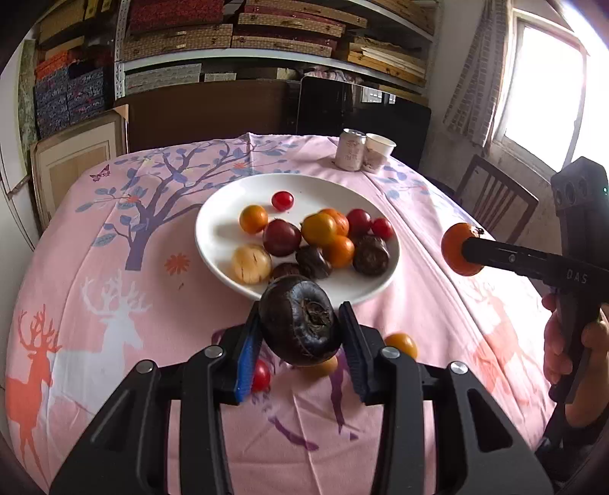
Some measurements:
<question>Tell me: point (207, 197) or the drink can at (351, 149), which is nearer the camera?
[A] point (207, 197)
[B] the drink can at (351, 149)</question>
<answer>A</answer>
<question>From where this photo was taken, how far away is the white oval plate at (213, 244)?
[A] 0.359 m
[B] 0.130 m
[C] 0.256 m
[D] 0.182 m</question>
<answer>C</answer>
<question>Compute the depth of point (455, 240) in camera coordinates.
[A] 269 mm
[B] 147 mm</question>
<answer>B</answer>
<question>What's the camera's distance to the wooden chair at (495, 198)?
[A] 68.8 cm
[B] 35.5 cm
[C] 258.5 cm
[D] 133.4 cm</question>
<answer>A</answer>
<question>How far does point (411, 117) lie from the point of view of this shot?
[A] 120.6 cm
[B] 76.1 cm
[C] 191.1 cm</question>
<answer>A</answer>
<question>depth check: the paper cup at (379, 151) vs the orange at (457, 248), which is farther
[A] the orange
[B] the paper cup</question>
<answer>B</answer>
